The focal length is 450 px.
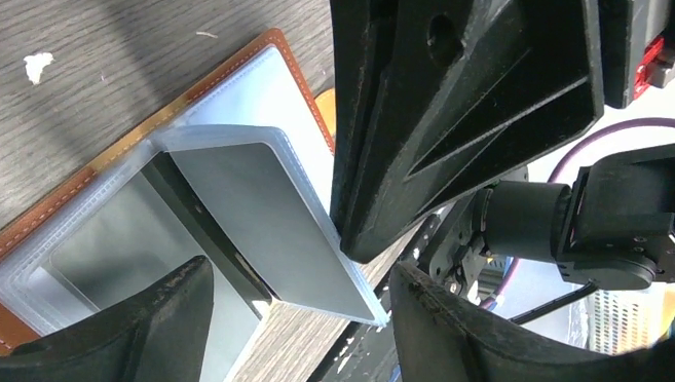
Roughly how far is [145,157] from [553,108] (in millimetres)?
125

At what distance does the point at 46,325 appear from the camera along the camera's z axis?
12.3 cm

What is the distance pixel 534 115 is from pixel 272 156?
72 millimetres

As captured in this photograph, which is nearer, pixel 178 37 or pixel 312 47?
pixel 178 37

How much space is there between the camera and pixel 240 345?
179 millimetres

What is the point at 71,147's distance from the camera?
0.138m

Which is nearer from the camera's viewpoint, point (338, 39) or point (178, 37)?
point (338, 39)

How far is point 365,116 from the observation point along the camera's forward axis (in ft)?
0.369

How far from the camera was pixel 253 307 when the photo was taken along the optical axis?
0.184m

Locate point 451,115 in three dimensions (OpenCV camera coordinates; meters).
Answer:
(0.026, -0.018, 0.107)

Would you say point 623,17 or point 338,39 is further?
point 338,39

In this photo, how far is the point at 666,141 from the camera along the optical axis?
15.02 inches

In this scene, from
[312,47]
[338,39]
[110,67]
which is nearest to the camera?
[338,39]

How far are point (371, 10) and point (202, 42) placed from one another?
10.1cm

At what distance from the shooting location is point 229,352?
6.83 inches

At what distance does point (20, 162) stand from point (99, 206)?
2.6cm

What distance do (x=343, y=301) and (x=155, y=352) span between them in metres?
0.087

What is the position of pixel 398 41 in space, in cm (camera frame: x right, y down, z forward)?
(1.2, -2.9, 9.0)

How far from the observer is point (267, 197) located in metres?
0.138

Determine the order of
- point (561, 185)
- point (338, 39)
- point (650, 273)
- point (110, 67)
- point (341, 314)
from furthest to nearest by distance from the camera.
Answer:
1. point (561, 185)
2. point (650, 273)
3. point (341, 314)
4. point (110, 67)
5. point (338, 39)

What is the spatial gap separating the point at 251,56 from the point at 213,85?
0.91 inches

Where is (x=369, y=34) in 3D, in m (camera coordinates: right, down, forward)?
(0.007, -0.034, 0.099)

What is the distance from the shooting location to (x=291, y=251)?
0.156 m
